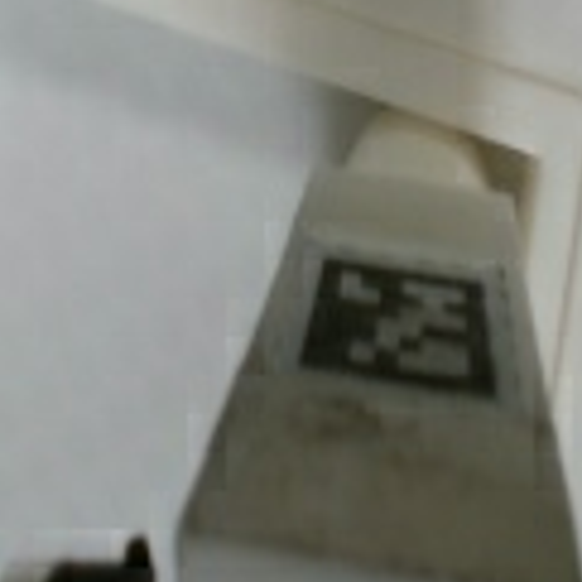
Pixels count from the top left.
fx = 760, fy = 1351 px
(1) Estimate the distance between the camera and the spot at (339, 199).
Solution: Its depth is about 3.7 in.
(2) What's the camera's distance to the spot at (392, 209)?
Solution: It's about 3.7 in away.
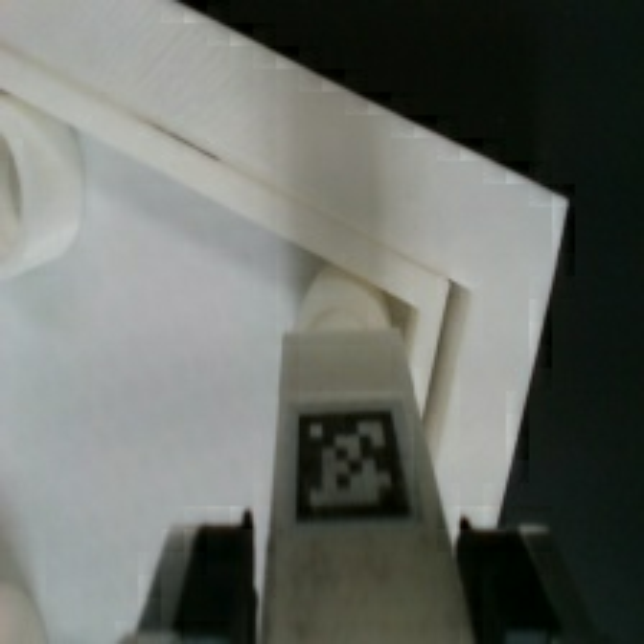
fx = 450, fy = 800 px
(3) Estimate the distance between the camera and the spot at (311, 76).
Solution: Its depth is about 4.9 in.
(4) What's the camera's distance to the spot at (375, 222)?
Solution: It's about 5.1 in away.
